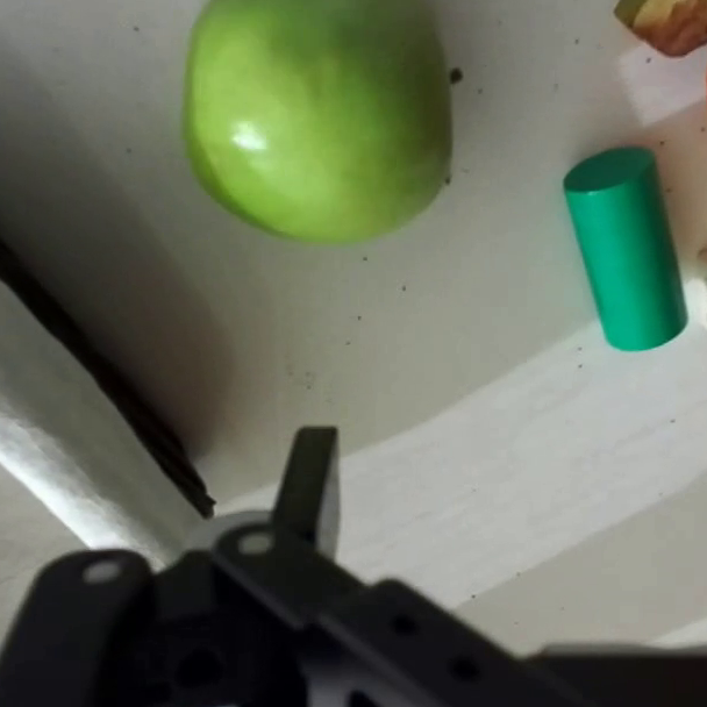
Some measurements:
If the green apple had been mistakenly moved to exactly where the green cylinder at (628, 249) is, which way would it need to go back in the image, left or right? left
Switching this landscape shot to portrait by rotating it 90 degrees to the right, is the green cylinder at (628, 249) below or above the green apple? below
